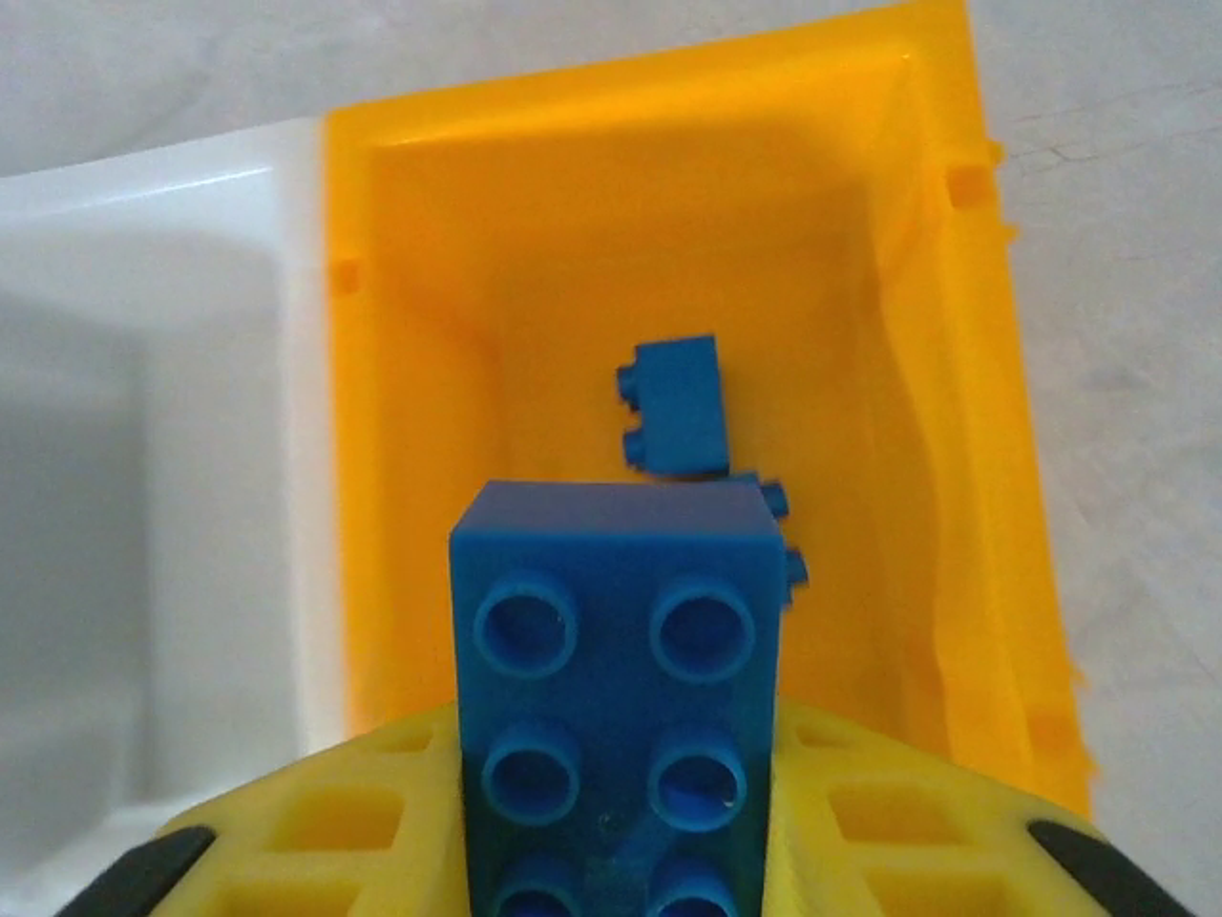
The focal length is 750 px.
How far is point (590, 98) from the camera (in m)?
0.138
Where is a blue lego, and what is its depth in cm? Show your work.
Location: (617, 606)
Edge pixels: (459, 699), (774, 699)
Size in pixels = 774 − 459 = 315 px
Real size ≈ 3.1 cm
Depth = focal length × real size ÷ size in pixels = 750 × 3.1 ÷ 315 = 7.4 cm
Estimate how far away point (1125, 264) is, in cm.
19.0
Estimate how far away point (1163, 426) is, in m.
0.185
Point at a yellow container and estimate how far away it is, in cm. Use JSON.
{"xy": [783, 191], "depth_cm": 17.4}
